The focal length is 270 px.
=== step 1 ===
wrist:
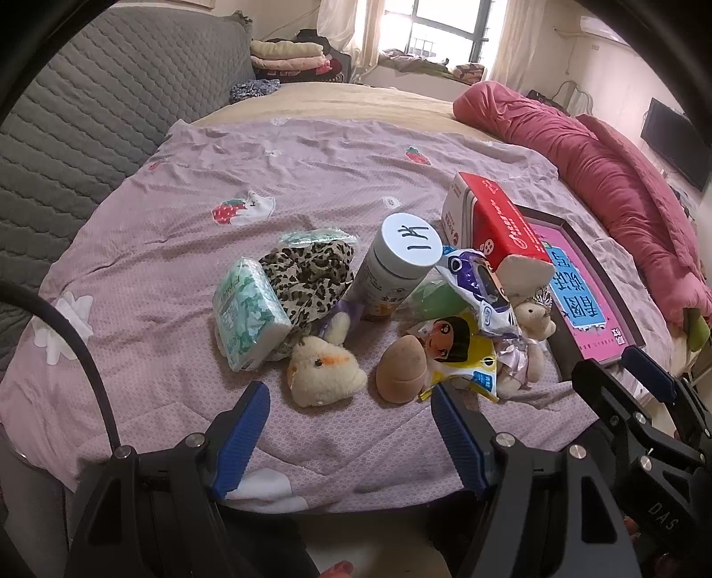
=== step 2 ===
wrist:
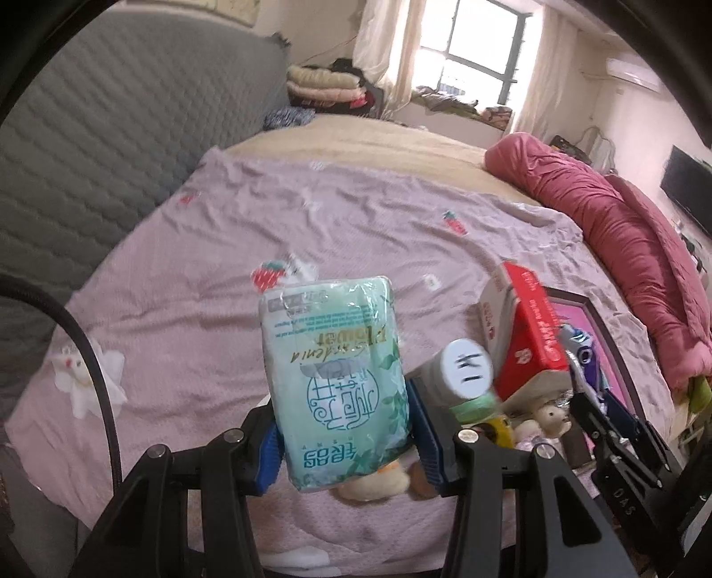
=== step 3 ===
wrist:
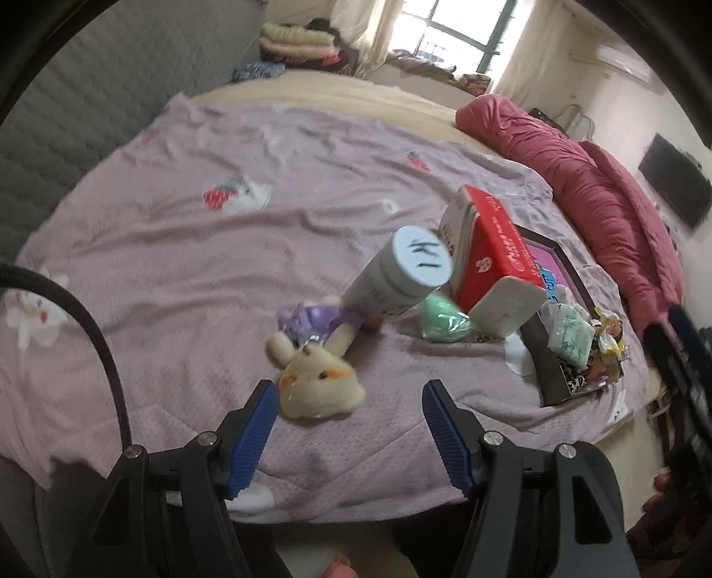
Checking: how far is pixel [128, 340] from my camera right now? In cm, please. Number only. 17
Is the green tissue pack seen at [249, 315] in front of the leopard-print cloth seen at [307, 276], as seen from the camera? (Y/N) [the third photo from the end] Y
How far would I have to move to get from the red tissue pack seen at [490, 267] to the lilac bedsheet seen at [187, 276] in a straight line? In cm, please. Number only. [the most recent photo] 28
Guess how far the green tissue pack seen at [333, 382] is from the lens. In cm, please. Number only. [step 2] 9
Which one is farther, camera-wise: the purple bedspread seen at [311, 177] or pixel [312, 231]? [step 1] purple bedspread seen at [311, 177]
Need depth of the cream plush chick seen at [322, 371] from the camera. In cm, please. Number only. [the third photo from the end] 18
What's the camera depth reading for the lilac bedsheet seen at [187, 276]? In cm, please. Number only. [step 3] 22
